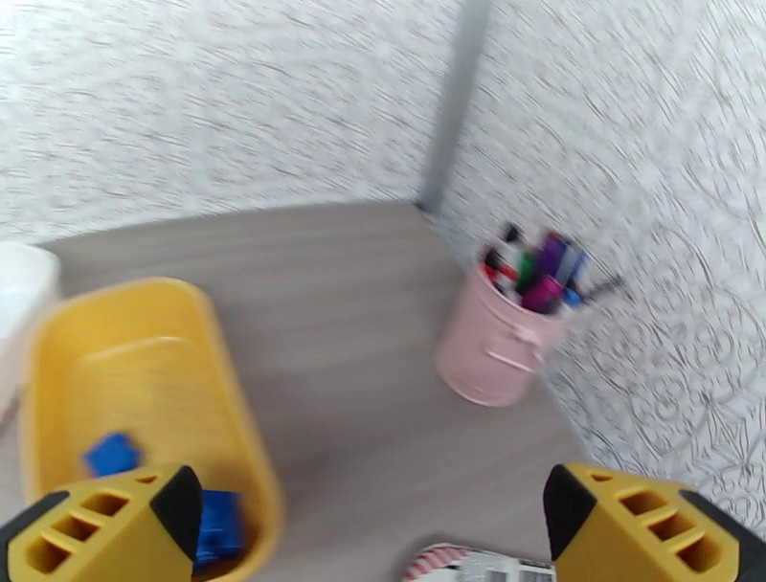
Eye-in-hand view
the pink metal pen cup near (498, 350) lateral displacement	right by 3 in
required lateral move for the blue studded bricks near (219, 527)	left
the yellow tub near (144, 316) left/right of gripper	left
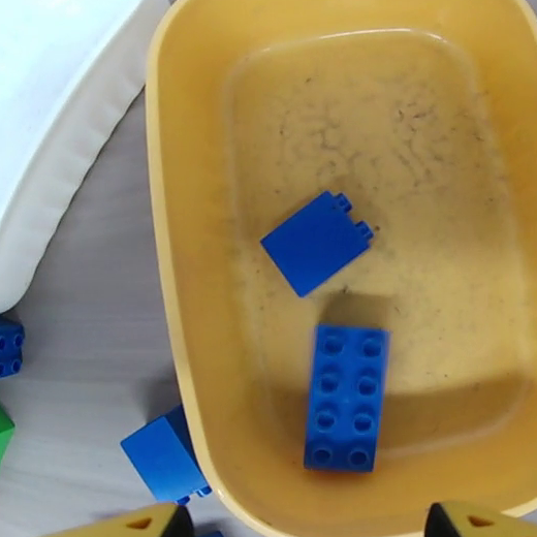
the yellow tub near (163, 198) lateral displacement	left by 2 in
